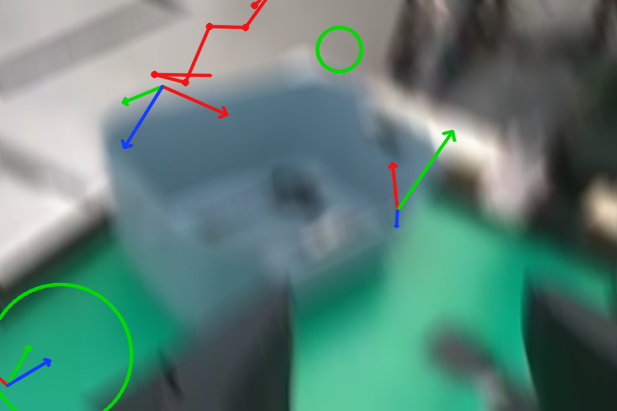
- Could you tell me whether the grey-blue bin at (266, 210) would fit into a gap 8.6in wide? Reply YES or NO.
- NO
